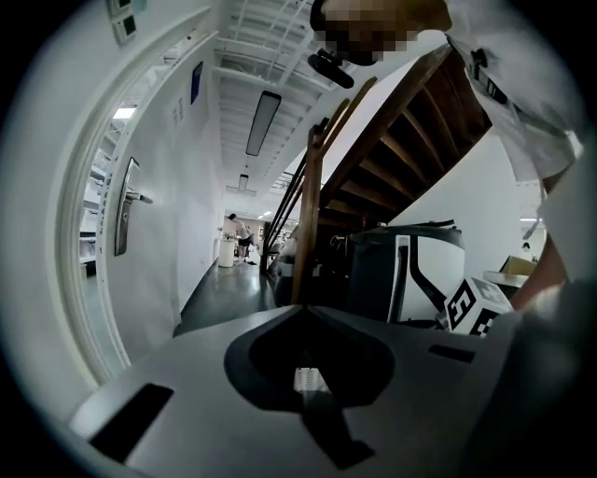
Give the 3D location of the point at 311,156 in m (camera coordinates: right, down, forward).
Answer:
(0.119, -0.905, 1.440)

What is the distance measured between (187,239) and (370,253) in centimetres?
172.7

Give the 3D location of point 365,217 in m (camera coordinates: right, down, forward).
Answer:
(0.842, -0.268, 1.729)

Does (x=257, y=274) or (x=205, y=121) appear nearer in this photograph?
(x=205, y=121)

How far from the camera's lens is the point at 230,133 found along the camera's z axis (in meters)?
1.846

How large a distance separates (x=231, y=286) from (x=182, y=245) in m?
1.320

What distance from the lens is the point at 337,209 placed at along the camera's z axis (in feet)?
4.998

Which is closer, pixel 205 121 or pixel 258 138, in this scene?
pixel 205 121

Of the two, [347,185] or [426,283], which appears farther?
[347,185]

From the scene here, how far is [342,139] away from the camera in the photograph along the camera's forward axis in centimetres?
121.0

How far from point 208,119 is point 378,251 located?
1.959 metres

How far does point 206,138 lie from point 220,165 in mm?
1569

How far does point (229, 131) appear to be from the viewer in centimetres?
180.0

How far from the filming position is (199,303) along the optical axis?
1.436 metres

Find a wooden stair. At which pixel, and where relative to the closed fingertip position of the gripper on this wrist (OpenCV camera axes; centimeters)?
(392,139), offset (77.6, -89.2, 82.5)

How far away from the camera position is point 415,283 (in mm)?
556

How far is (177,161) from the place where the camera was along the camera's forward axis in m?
0.711

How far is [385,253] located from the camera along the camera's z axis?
2.287ft
